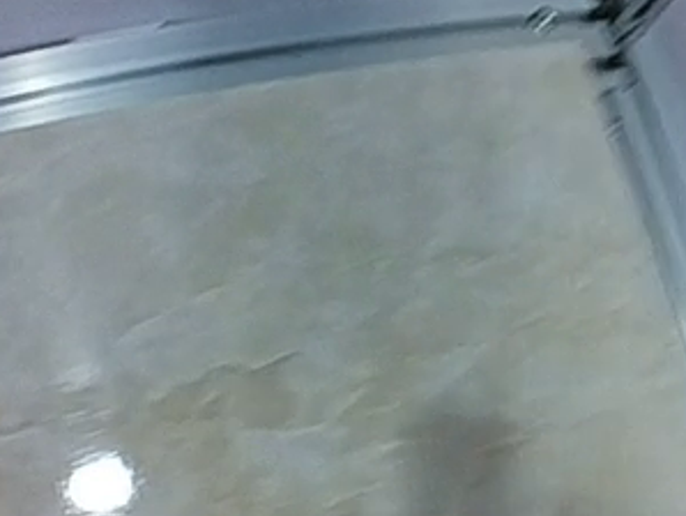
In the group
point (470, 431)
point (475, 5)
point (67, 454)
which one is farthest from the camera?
point (475, 5)

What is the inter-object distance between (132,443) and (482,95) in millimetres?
214

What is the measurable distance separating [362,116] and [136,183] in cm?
10.2

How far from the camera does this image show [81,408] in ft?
0.961

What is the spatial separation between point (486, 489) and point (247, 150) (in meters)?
0.171

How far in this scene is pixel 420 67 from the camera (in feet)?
1.155

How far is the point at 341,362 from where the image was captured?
31.0 cm

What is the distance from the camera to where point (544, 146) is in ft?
1.143

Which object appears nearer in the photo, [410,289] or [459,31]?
[410,289]

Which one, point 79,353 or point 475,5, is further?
point 475,5

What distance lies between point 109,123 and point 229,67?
0.058m

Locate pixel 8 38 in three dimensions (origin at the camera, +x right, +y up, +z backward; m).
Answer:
(-0.150, 0.095, -0.319)

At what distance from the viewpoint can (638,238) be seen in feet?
1.122

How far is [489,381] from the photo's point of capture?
0.315 meters

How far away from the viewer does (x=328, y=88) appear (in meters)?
0.343

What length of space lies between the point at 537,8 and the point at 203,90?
0.565 feet

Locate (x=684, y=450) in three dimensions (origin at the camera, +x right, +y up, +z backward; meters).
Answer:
(0.149, -0.086, -0.316)

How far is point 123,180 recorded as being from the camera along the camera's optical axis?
0.320 metres

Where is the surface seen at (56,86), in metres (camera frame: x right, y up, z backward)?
(-0.128, 0.074, -0.328)

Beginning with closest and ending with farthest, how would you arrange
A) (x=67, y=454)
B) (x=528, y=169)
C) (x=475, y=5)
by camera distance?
1. (x=67, y=454)
2. (x=528, y=169)
3. (x=475, y=5)

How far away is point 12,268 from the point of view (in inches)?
11.96

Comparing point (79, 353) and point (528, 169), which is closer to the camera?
point (79, 353)

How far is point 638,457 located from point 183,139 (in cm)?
23.7
